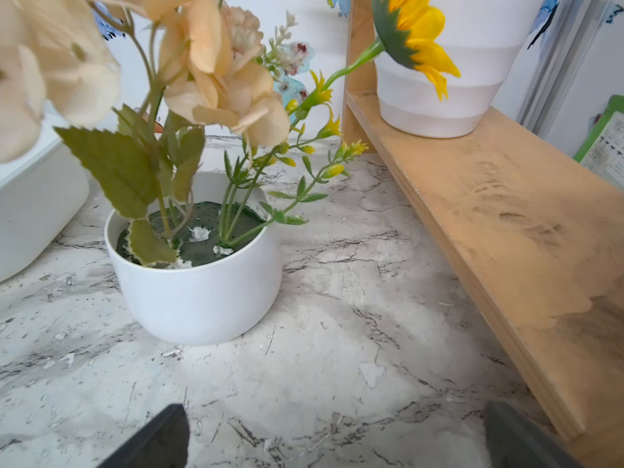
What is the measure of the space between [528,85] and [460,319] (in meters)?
0.369

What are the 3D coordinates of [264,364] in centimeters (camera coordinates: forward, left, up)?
(19.5, 2.9, -7.7)

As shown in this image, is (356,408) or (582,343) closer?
(582,343)

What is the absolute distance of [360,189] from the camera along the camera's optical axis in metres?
0.341

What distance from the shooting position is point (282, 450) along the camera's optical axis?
0.160m

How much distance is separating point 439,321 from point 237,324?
14.1 cm

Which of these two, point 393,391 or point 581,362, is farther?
point 393,391

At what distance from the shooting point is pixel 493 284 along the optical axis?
5.71 inches

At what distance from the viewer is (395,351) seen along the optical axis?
20.1 cm

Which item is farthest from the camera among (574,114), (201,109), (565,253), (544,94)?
(544,94)

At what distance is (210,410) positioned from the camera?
0.572 feet

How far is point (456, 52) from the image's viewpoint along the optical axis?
0.214 m

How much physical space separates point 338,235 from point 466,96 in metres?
0.146

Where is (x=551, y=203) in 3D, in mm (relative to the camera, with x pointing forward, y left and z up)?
(196, -158, 19)

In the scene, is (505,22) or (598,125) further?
(598,125)

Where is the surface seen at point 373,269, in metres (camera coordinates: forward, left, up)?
(0.255, -0.052, -0.028)

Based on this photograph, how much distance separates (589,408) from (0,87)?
0.647 ft

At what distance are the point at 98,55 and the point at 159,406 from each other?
0.542ft

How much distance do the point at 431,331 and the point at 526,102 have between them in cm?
38.6

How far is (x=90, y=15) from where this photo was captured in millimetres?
83

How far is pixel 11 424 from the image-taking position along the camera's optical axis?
169 millimetres

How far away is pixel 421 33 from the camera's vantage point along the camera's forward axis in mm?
152

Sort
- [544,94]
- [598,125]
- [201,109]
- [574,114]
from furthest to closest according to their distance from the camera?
1. [544,94]
2. [574,114]
3. [598,125]
4. [201,109]
